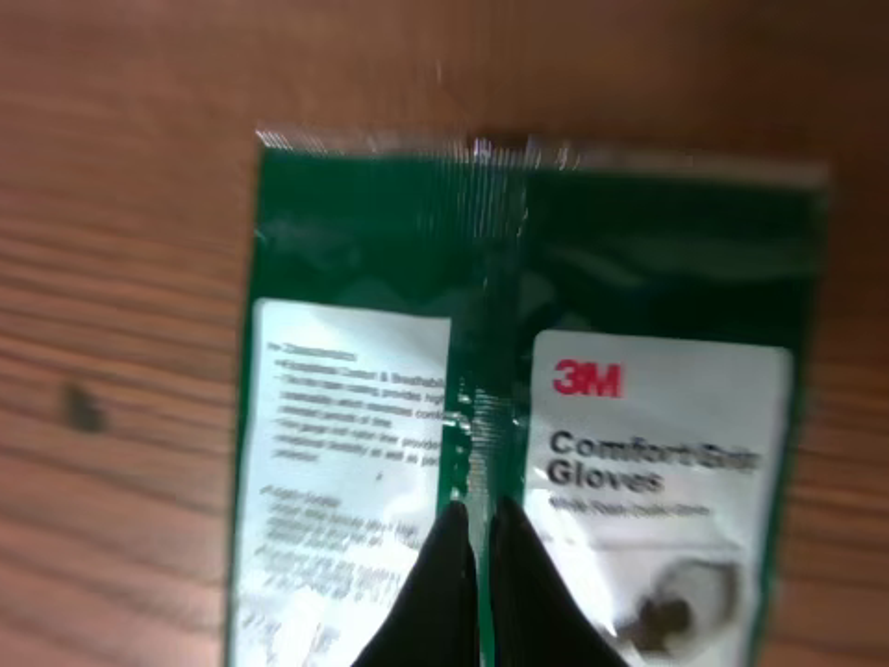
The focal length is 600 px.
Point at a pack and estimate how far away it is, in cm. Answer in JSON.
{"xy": [528, 321], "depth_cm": 14.3}
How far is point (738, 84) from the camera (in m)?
0.148
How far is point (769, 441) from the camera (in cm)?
14.2
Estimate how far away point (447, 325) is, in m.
0.144
